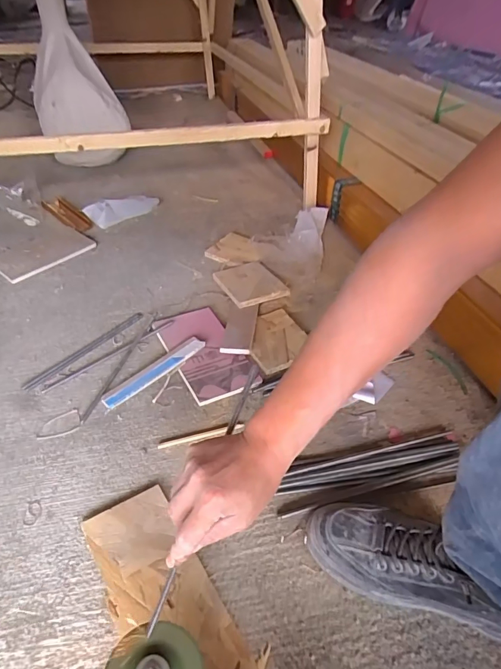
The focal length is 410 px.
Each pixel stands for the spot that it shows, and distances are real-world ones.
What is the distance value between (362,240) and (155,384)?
60.2cm

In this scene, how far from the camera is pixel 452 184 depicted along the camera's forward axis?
324 millimetres

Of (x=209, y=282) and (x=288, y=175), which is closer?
(x=209, y=282)

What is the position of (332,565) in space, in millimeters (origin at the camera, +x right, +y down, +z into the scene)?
(92, 264, 451)

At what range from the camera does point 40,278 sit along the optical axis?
92.0cm

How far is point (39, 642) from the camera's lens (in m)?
0.382

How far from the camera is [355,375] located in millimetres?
372

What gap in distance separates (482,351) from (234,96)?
4.978 ft

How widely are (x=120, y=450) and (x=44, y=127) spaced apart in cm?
126.9

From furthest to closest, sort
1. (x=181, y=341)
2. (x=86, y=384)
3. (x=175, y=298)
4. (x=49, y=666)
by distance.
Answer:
1. (x=175, y=298)
2. (x=181, y=341)
3. (x=86, y=384)
4. (x=49, y=666)

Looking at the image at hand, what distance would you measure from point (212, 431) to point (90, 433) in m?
0.186

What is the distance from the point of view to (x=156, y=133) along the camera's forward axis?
945mm

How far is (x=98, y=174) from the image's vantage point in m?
1.402

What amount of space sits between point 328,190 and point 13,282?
0.812 meters

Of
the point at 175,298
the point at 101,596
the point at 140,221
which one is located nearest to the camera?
the point at 101,596

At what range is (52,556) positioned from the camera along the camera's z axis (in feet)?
1.475

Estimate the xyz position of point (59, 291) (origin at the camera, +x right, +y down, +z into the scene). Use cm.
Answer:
(-41.1, -8.7, 87.3)

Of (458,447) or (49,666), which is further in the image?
(458,447)

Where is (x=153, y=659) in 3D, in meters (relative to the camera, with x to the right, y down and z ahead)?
(-0.080, 0.269, 0.305)

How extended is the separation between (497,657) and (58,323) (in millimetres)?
818

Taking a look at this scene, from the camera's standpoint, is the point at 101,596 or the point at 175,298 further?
the point at 175,298

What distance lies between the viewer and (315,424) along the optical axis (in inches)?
14.71

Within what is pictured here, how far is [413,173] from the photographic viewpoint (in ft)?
2.966
